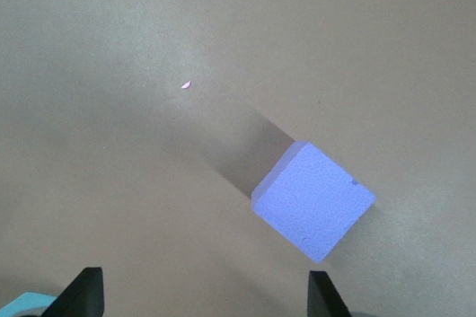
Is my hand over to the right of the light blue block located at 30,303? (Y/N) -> Y
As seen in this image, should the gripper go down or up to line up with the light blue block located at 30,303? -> down
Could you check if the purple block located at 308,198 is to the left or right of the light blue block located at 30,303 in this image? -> right
